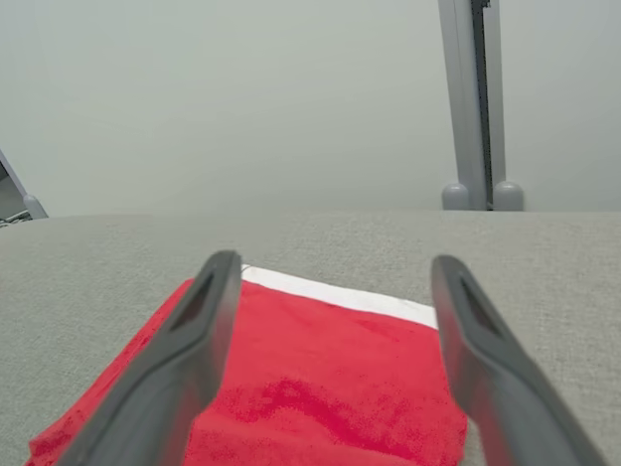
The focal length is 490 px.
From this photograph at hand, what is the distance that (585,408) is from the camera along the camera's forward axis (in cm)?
20.9

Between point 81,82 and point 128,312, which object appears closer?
point 128,312

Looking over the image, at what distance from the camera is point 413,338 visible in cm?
21.8

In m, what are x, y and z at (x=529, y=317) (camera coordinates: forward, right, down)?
(0.265, 0.123, 0.048)

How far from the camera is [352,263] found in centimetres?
35.8

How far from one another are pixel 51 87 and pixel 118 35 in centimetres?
22.4

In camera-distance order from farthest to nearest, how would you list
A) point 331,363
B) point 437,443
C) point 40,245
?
point 40,245 → point 331,363 → point 437,443

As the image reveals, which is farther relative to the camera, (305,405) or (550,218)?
(550,218)

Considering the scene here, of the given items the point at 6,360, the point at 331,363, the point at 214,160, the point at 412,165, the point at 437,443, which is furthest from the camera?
the point at 214,160

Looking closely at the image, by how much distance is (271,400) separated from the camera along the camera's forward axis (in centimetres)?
20.2

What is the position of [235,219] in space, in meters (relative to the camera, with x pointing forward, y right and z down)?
(0.489, -0.074, -0.014)

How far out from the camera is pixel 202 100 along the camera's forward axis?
0.785m

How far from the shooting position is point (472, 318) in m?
0.088

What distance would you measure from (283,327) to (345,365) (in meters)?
0.039

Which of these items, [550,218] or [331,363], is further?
[550,218]

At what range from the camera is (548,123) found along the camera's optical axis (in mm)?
581

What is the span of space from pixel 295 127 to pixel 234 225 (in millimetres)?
308

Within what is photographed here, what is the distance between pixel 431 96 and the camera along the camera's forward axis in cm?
62.4

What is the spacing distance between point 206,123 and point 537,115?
50.4cm

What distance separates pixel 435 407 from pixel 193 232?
34.4 centimetres

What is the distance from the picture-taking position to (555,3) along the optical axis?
50.9 centimetres

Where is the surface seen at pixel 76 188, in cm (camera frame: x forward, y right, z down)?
(106.3, -49.9, -9.6)

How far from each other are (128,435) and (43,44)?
97.6 centimetres
